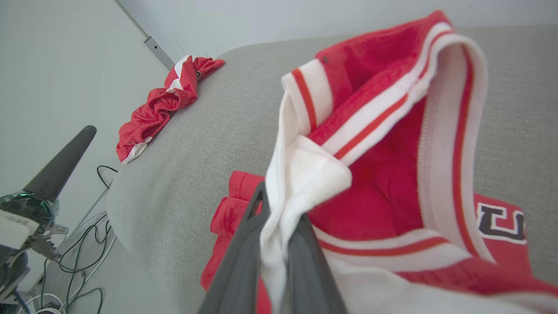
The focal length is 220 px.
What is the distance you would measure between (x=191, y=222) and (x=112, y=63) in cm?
95.3

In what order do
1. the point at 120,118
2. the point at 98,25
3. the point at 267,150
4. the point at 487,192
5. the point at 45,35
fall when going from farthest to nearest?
the point at 120,118, the point at 98,25, the point at 45,35, the point at 267,150, the point at 487,192

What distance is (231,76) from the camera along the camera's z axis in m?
0.421

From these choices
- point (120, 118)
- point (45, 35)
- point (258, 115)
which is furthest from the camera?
point (120, 118)

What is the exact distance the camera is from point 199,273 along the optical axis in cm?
23.2

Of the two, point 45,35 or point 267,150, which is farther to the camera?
point 45,35

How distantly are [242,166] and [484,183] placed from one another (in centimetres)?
22.7

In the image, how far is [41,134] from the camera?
2.491 feet

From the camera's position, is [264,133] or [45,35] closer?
[264,133]

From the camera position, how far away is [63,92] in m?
0.775

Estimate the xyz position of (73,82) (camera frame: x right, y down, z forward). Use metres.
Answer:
(-0.780, -0.290, 0.788)

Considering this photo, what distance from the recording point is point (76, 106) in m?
0.817

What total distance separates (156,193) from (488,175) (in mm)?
391

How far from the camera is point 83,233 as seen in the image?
100.5cm

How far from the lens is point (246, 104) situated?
33.5cm

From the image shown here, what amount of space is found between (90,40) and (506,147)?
1.186 m

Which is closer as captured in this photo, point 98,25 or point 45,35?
point 45,35

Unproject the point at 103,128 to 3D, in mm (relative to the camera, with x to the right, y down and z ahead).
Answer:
(-745, -125, 899)

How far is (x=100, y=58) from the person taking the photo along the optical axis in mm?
831

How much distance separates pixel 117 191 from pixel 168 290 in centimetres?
25.7

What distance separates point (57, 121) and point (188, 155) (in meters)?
0.848

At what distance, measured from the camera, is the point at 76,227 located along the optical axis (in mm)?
921

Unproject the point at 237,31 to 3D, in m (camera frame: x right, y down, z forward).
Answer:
(-0.149, -0.479, 0.802)
